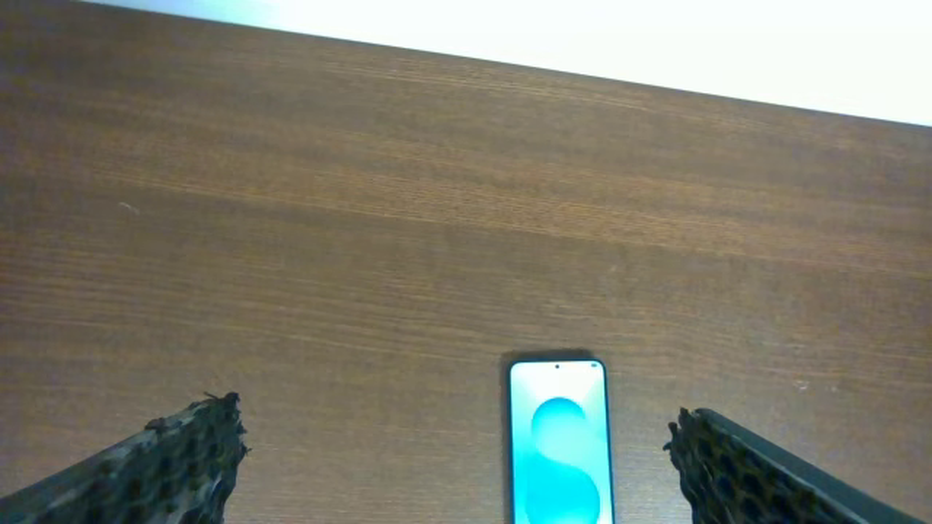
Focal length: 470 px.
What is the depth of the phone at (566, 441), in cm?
35.6
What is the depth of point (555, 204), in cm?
39.5
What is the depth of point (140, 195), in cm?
36.1
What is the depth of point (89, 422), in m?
0.328
